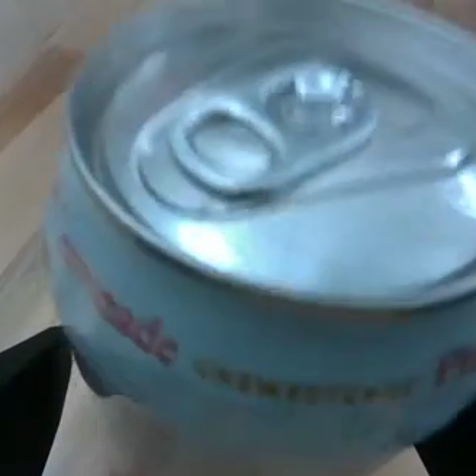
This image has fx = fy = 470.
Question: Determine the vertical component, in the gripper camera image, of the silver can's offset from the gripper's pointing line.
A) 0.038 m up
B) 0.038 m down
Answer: A

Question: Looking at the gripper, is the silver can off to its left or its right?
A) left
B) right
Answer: B

